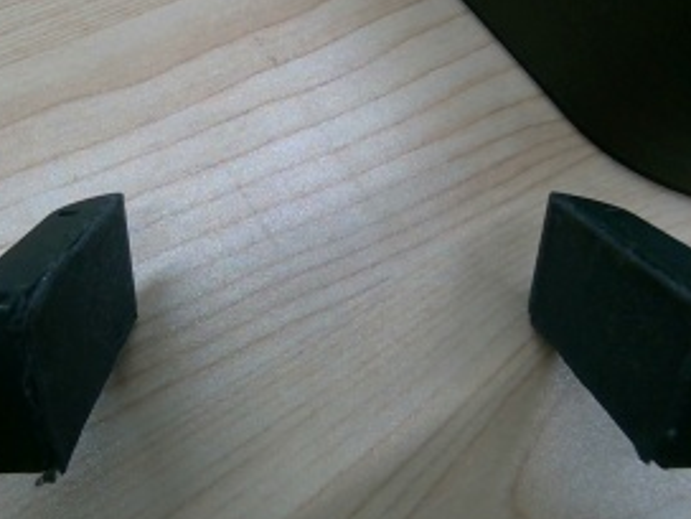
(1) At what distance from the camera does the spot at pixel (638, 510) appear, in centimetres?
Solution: 9.4 centimetres
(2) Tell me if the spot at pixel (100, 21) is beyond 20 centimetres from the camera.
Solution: No
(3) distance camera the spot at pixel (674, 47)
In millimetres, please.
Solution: 97 millimetres
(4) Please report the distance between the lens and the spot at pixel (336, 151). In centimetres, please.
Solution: 11.6 centimetres
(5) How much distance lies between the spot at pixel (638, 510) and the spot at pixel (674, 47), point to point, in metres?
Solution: 0.077 metres
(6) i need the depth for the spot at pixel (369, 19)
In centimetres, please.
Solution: 13.1 centimetres
